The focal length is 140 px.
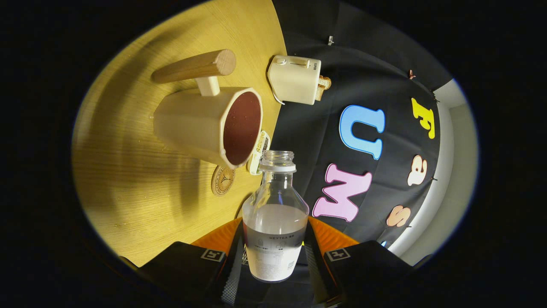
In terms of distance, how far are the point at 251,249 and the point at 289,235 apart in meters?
0.044

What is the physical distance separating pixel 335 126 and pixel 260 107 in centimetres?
67.5

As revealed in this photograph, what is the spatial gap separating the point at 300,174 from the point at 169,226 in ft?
2.180

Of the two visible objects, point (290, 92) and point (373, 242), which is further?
point (290, 92)

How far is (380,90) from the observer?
631mm

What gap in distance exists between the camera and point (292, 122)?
732 millimetres

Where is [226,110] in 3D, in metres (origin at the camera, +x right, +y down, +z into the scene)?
(-0.031, -0.035, 0.077)

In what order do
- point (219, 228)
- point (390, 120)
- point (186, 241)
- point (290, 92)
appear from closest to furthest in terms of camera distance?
1. point (219, 228)
2. point (186, 241)
3. point (290, 92)
4. point (390, 120)

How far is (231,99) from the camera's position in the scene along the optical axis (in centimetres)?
8.0

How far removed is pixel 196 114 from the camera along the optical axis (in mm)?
80

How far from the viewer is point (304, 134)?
28.55 inches

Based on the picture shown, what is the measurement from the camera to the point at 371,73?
0.626 metres

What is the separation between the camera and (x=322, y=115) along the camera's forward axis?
27.84 inches

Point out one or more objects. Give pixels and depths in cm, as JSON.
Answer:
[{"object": "black cloth wall", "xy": [376, 77], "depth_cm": 62.2}, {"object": "bottle", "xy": [275, 214], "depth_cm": 10.0}, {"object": "cream toaster", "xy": [295, 79], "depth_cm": 35.0}, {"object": "cup", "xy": [205, 124], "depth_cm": 7.8}, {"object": "round coaster", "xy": [222, 180], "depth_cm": 26.8}]

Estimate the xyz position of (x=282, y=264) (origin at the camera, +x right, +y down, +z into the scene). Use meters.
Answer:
(0.005, 0.116, 0.098)

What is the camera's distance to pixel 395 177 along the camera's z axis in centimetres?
64.7

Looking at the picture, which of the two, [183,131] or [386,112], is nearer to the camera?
[183,131]

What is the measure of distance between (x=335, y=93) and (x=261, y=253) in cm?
87.6
